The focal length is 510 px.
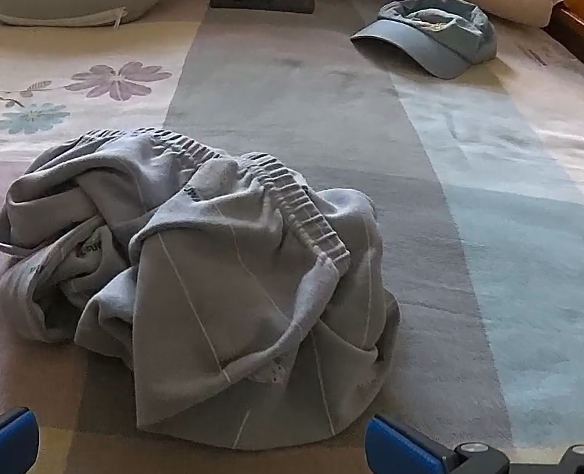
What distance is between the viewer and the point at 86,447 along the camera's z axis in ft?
0.722

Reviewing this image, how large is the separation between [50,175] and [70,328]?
0.089 m

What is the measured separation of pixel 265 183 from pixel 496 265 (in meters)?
0.199

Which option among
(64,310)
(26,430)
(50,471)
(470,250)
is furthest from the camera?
(470,250)

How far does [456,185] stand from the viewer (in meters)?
0.430

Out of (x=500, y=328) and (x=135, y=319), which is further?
(x=500, y=328)

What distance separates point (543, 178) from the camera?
0.468 meters

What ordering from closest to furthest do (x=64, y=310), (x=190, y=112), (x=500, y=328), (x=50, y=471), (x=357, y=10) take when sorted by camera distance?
(x=50, y=471)
(x=64, y=310)
(x=500, y=328)
(x=190, y=112)
(x=357, y=10)

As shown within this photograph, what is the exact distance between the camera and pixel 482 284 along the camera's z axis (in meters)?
0.343

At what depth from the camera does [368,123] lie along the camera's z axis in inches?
19.27

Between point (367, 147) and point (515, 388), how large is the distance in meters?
0.251

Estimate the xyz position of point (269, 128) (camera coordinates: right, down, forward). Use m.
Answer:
(-0.019, -0.099, 0.459)

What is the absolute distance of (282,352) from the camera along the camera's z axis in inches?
8.78

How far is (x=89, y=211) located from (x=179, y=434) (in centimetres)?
13.1

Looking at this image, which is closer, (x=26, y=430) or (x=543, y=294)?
(x=26, y=430)

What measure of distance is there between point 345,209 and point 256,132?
197mm

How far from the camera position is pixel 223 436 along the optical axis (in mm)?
226

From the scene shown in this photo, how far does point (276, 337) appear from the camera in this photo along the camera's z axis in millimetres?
228

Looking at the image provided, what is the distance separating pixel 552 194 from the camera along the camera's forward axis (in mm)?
448

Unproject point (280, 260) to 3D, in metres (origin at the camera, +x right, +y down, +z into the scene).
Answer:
(-0.006, 0.011, 0.250)

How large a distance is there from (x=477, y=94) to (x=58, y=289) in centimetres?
54.5

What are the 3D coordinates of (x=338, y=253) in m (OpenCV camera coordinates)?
(0.024, 0.008, 0.257)

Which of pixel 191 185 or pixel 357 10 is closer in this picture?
pixel 191 185
